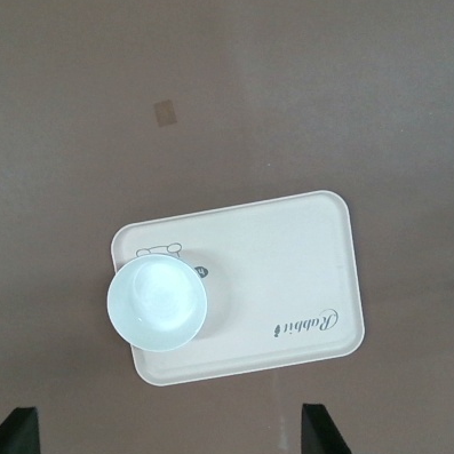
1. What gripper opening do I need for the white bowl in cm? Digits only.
11.8
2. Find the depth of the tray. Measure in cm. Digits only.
57.3
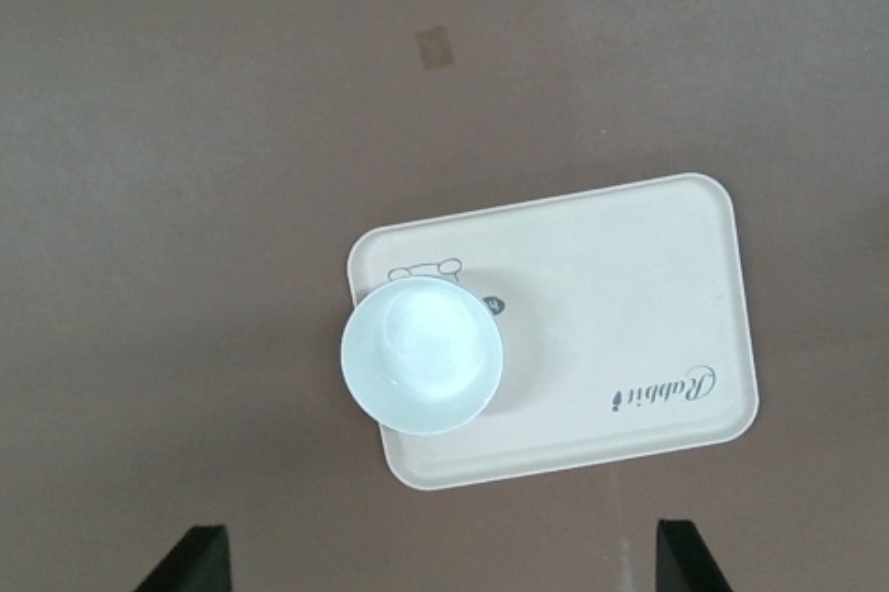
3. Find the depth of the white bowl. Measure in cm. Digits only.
56.7
